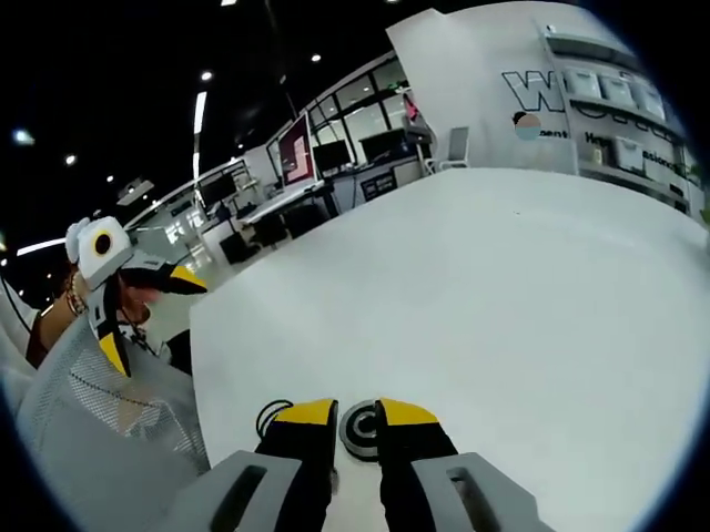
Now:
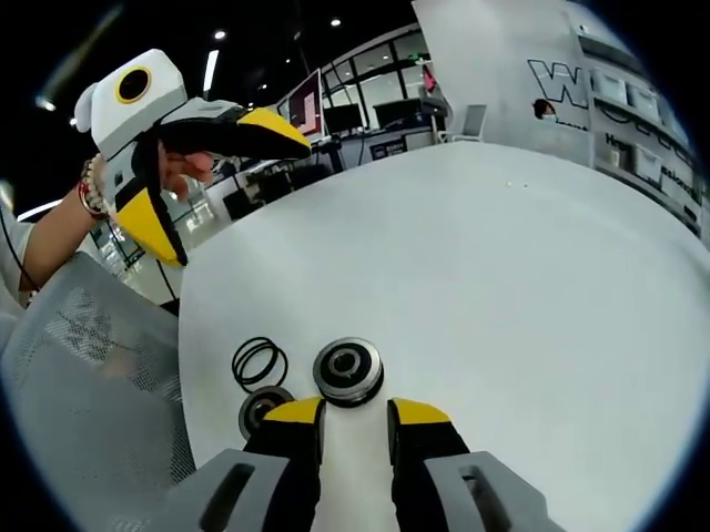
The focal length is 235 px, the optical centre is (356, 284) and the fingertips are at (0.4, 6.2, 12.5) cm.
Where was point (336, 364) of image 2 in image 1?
[360, 426]
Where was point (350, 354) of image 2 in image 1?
[371, 416]
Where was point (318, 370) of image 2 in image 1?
[344, 431]
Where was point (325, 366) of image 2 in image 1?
[350, 428]
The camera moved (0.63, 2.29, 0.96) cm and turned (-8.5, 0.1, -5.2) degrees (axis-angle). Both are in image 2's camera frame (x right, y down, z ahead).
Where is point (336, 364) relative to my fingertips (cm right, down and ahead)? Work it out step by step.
In image 1: (360, 426)
Lens distortion: too large to triangulate
Depth ≈ 13.4 cm
Right of the camera ≈ -1.2 cm
Down from the camera ≈ 4.8 cm
Offset = (right, down, depth) - fingertips = (-1.2, 4.8, 13.4) - (0.4, 6.2, 12.5) = (-1.6, -1.4, 0.9) cm
Between the fingers? maybe
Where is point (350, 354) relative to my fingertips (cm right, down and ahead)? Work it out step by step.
In image 1: (371, 416)
Lens distortion: too large to triangulate
Depth ≈ 13.7 cm
Right of the camera = (x - centre x) × depth / focal length = (350 - 356) × 13.7 / 235 = -0.3 cm
Down from the camera = (y - centre y) × depth / focal length = (354 - 284) × 13.7 / 235 = 4.1 cm
Offset = (right, down, depth) - fingertips = (-0.3, 4.1, 13.7) - (0.4, 6.2, 12.5) = (-0.7, -2.1, 1.2) cm
Between the fingers? no
